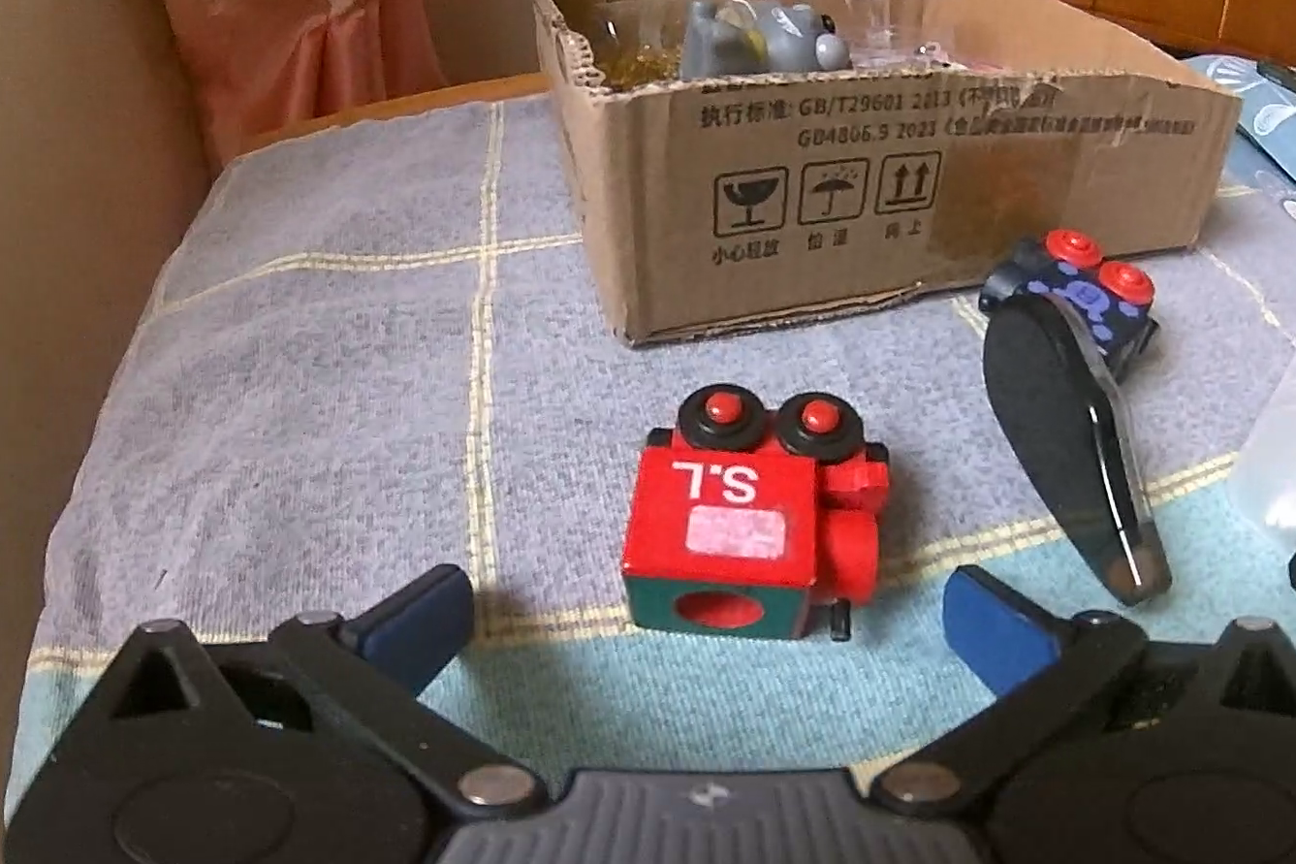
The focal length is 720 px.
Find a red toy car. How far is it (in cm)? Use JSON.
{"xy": [752, 522], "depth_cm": 13.3}
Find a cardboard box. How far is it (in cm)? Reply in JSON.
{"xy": [714, 224], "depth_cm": 18.3}
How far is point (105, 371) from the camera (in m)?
0.40
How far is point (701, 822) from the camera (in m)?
0.05
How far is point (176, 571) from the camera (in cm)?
14.1
